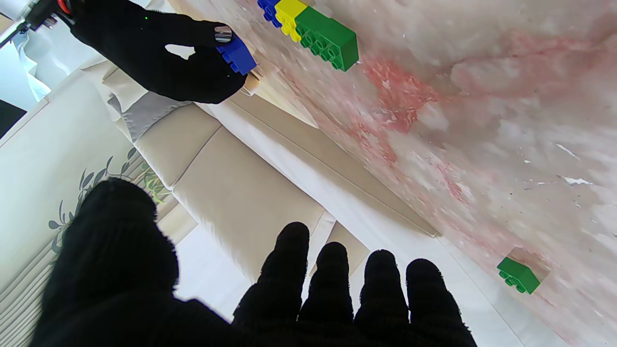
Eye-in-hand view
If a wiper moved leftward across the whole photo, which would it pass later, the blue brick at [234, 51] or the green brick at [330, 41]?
the blue brick

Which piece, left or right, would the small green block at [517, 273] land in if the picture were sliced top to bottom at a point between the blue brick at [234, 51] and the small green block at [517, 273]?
right

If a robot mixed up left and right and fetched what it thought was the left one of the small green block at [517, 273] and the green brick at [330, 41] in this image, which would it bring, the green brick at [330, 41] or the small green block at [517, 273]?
the small green block

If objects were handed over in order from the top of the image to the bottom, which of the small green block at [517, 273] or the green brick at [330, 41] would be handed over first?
the green brick

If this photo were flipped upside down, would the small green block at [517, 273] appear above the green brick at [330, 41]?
yes

